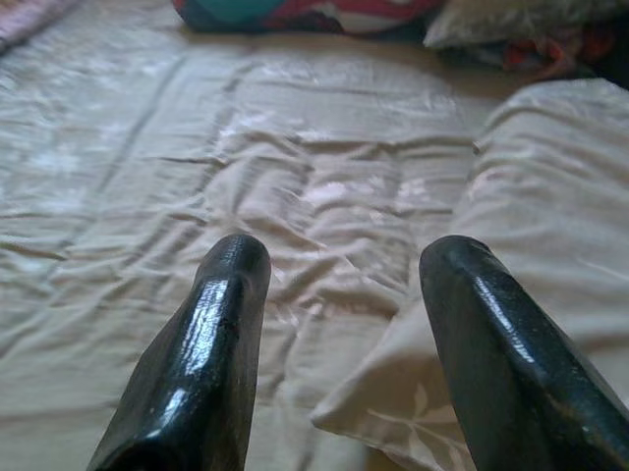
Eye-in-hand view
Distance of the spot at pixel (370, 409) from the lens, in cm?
It's about 30.2 centimeters away.
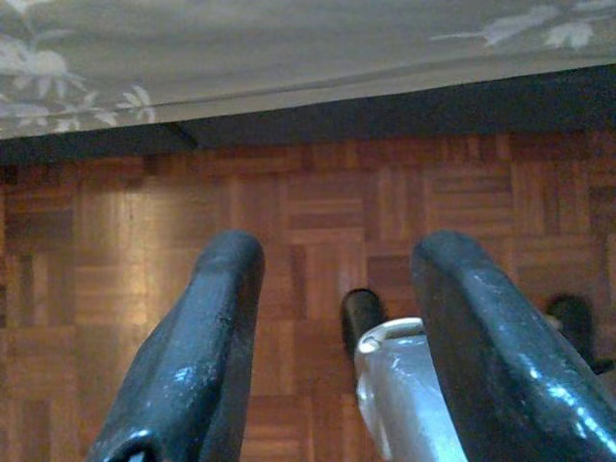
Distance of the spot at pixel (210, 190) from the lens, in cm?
It's about 65.8 centimeters away.
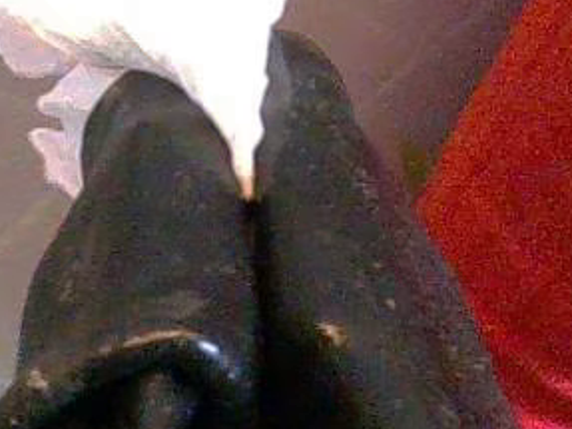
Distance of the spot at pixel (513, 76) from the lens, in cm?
It's about 28.2 centimeters away.
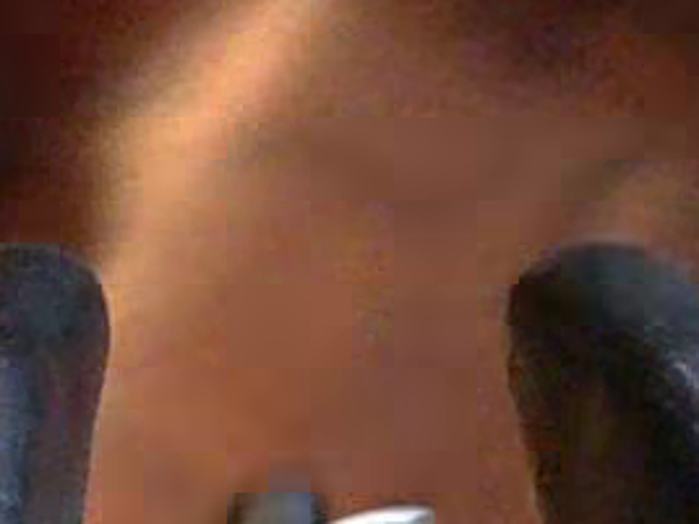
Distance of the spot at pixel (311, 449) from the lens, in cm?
It's about 63.6 centimeters away.
